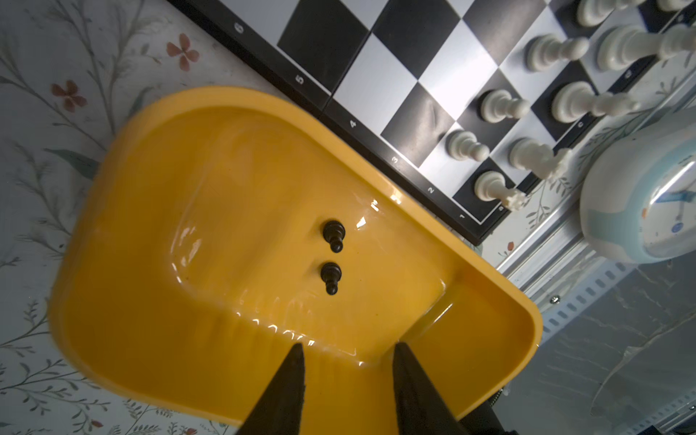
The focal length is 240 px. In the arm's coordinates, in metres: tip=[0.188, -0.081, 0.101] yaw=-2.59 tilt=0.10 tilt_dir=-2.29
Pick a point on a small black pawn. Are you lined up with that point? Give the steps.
Small black pawn: at (330, 274)
Going straight down, the gripper lands at: (335, 257)
Error right in the picture: about -0.004 m
Error up in the picture: about -0.022 m
Picture right, in the arm's axes = (cos(yaw), sin(yaw)) = (cos(-2.59), sin(-2.59)) = (-0.852, -0.524)
Picture up, in the arm's axes = (-sin(yaw), cos(yaw)) = (0.524, -0.852)
Move = error right * picture right + error up * picture up = -0.004 * (-0.852, -0.524) + (-0.022) * (0.524, -0.852) = (-0.008, 0.021) m
Target = tip + move = (0.188, -0.081) + (-0.008, 0.021) = (0.180, -0.060) m
Length of the move = sqrt((-0.008)^2 + 0.021^2) = 0.022 m
Lined up (within 0.02 m)? 0.022 >= 0.02, so no
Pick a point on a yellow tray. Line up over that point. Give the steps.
Yellow tray: at (189, 293)
Going straight down, the gripper lands at: (335, 257)
Error right in the picture: about -0.103 m
Error up in the picture: about -0.033 m
Picture right, in the arm's axes = (cos(yaw), sin(yaw)) = (cos(-2.59), sin(-2.59)) = (-0.852, -0.524)
Picture up, in the arm's axes = (-sin(yaw), cos(yaw)) = (0.524, -0.852)
Move = error right * picture right + error up * picture up = -0.103 * (-0.852, -0.524) + (-0.033) * (0.524, -0.852) = (0.070, 0.082) m
Target = tip + move = (0.188, -0.081) + (0.070, 0.082) = (0.258, 0.001) m
Length of the move = sqrt(0.070^2 + 0.082^2) = 0.108 m
Lined up already (within 0.02 m)? 0.108 >= 0.02, so no
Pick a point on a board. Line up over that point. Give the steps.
Board: at (392, 68)
Going straight down, the gripper lands at: (335, 257)
Error right in the picture: about 0.031 m
Error up in the picture: about 0.098 m
Picture right, in the arm's axes = (cos(yaw), sin(yaw)) = (cos(-2.59), sin(-2.59)) = (-0.852, -0.524)
Picture up, in the arm's axes = (-sin(yaw), cos(yaw)) = (0.524, -0.852)
Move = error right * picture right + error up * picture up = 0.031 * (-0.852, -0.524) + 0.098 * (0.524, -0.852) = (0.025, -0.100) m
Target = tip + move = (0.188, -0.081) + (0.025, -0.100) = (0.213, -0.181) m
Length of the move = sqrt(0.025^2 + (-0.100)^2) = 0.103 m
Lined up already (within 0.02 m)? 0.103 >= 0.02, so no
